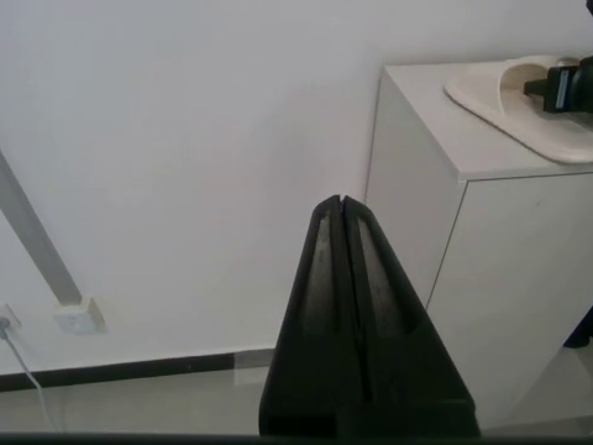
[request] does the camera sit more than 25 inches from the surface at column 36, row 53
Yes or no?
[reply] no
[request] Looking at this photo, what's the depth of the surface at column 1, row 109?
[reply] ~0.466 metres
